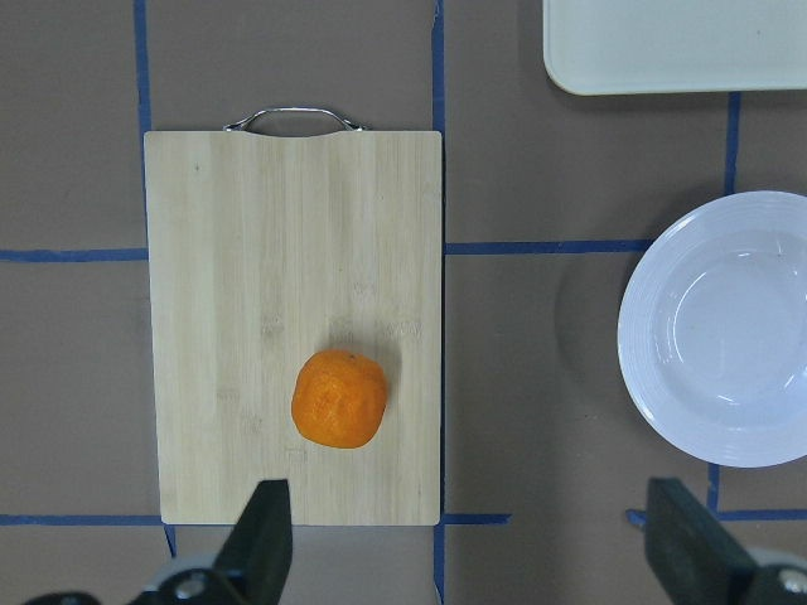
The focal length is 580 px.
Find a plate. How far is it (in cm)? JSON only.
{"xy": [713, 314], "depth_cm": 48.9}
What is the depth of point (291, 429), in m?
0.499
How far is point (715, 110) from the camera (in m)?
0.475
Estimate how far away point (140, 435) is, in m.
0.509
